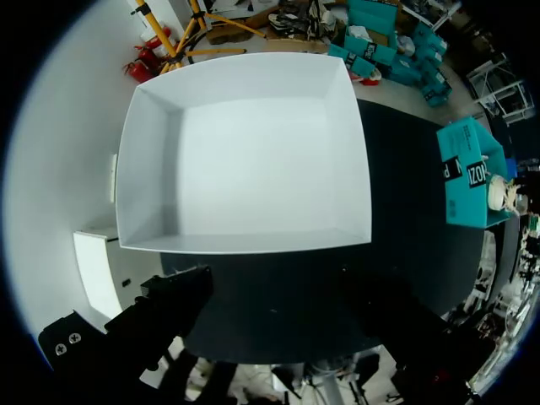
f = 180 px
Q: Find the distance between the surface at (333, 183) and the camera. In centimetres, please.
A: It's 34.1 centimetres away.
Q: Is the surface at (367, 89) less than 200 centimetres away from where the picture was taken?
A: yes
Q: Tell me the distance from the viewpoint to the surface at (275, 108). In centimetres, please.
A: Somewhere near 33.9 centimetres.
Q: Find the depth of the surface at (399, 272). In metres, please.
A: 0.346 metres or so.
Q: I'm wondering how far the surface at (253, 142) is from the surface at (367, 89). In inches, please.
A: The distance is about 54.5 inches.
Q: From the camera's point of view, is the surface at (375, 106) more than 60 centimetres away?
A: no
